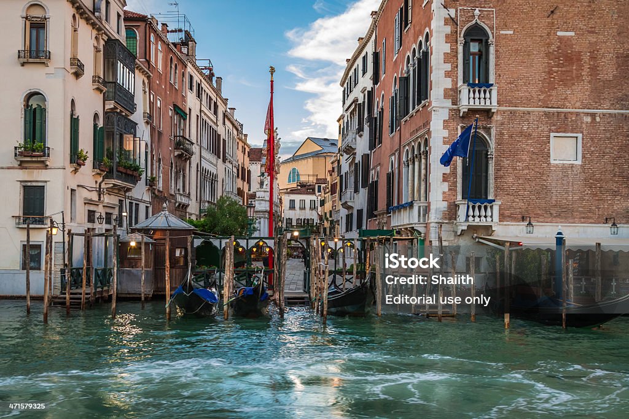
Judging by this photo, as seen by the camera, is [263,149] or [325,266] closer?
[325,266]

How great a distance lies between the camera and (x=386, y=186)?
83.6 feet

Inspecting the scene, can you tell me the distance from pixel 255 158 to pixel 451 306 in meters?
51.7

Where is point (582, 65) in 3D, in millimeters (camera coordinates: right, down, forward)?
(6797, -3644, 18719)

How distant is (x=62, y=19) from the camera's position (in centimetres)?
2080

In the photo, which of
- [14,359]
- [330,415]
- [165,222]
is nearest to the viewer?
[330,415]

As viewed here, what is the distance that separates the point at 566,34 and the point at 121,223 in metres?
15.8

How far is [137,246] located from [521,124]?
12043 millimetres

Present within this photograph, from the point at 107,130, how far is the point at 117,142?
0.48 metres

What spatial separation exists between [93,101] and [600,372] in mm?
17253

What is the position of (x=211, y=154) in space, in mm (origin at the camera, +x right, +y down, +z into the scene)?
(-5922, -3147, 42500)

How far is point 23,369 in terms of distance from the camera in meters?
12.5

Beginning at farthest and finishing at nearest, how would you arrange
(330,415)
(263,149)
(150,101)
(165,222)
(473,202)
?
(263,149)
(150,101)
(165,222)
(473,202)
(330,415)

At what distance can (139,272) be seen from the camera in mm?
22969

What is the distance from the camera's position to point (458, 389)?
1128cm

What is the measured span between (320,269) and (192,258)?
7.07 m

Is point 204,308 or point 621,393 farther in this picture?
point 204,308

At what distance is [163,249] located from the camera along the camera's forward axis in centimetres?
2347

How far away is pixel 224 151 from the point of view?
4719 centimetres

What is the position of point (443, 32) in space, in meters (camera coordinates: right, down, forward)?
(3.25, -4.47, 18.66)

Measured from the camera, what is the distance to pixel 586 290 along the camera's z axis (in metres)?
17.1

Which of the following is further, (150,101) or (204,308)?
(150,101)

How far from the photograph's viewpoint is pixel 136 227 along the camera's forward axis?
23.8 meters
